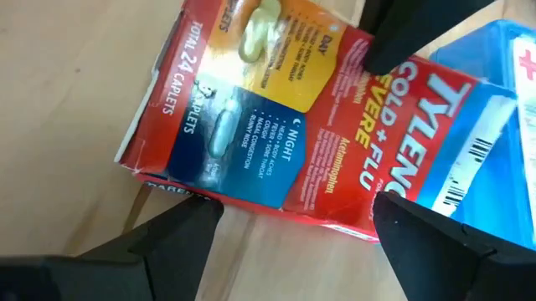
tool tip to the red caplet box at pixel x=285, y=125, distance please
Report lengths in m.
About 0.033 m.

